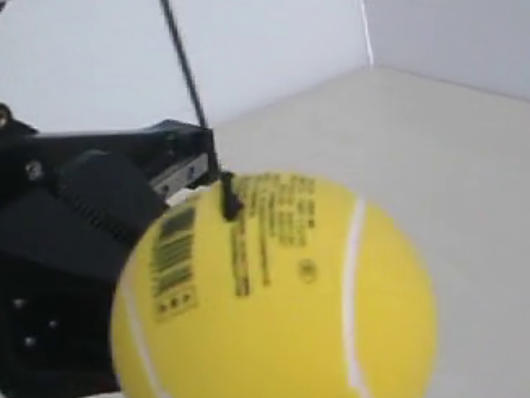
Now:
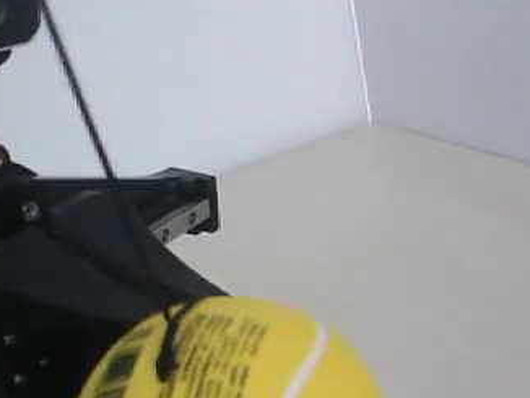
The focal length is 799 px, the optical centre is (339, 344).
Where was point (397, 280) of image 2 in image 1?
[401, 226]
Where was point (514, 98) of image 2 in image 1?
[519, 34]
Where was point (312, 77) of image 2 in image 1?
[311, 19]
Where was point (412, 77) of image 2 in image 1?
[413, 16]
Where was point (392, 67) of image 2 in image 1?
[393, 6]
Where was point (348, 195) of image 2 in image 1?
[350, 141]
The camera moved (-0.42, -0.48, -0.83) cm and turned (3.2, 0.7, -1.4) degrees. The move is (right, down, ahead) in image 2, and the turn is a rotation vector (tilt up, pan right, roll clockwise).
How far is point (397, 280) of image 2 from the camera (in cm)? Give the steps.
In image 1: (401, 226)
Lens distortion: small
Corrected for the turn = (401, 226) rotated by (-3.2, -0.7, 1.4) degrees = (393, 273)
Disparity in y = 273 - 280 = -7 px, too small to triangulate
Depth ≈ 64.7 cm
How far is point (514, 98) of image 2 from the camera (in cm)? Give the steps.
In image 1: (519, 34)
Lens distortion: small
Corrected for the turn = (519, 34) rotated by (-3.2, -0.7, 1.4) degrees = (512, 89)
Disparity in y = 89 - 98 = -9 px, too small to triangulate
Depth ≈ 79.5 cm
